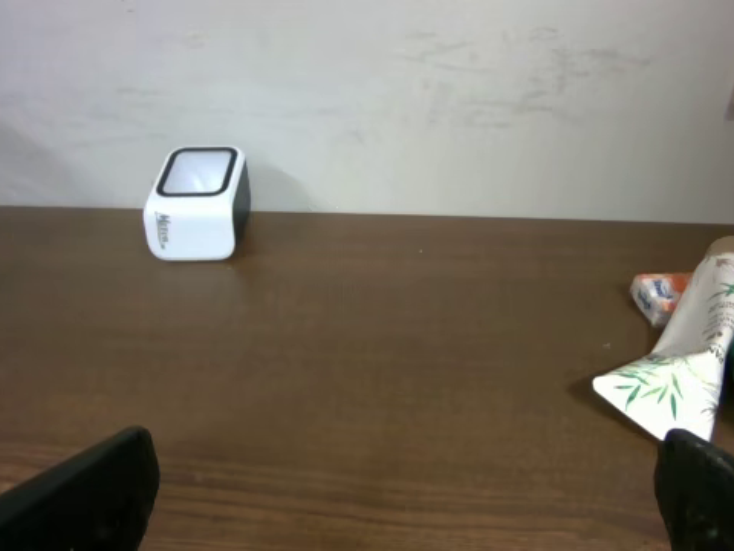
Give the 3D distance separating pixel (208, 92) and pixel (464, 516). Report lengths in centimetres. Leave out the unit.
53.1

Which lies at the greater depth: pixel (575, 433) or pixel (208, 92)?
pixel (208, 92)

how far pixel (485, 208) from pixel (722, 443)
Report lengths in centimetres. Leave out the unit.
38.4

